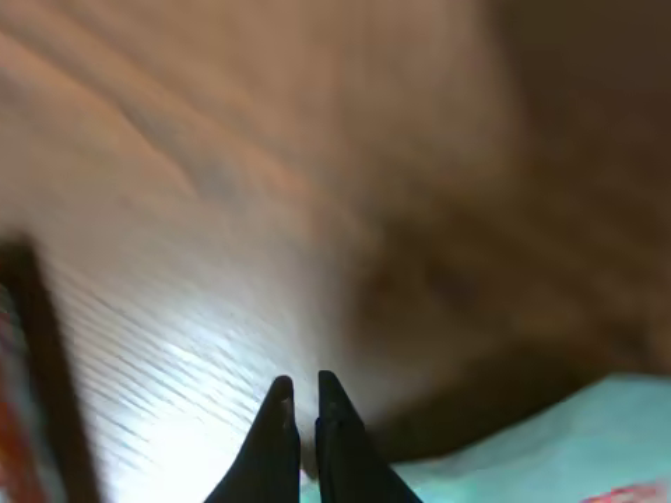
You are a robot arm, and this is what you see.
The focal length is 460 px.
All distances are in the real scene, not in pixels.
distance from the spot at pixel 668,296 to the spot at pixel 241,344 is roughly 0.122 metres
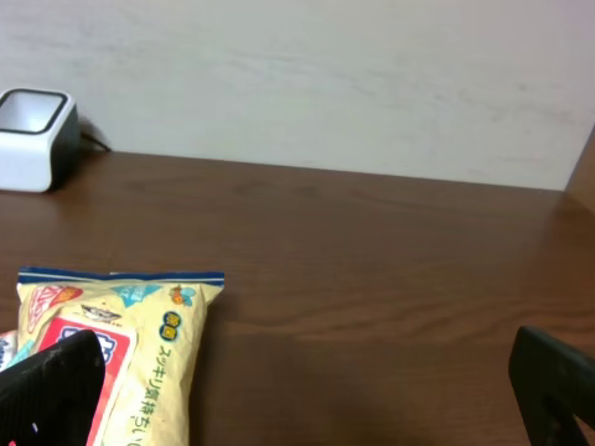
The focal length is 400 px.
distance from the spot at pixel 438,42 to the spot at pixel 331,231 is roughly 0.305 metres
